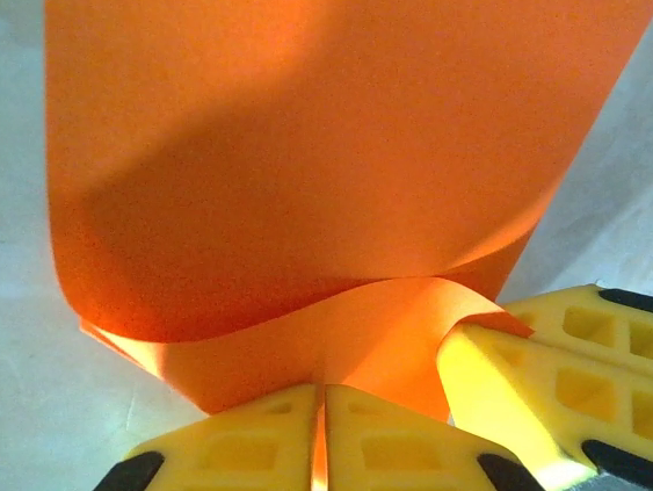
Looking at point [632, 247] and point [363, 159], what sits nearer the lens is point [363, 159].
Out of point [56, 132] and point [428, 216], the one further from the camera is point [428, 216].
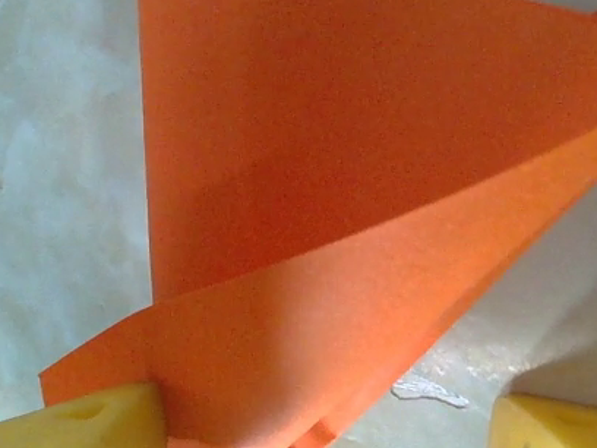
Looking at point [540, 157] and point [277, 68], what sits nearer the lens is point [540, 157].
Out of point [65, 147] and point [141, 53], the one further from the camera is point [65, 147].
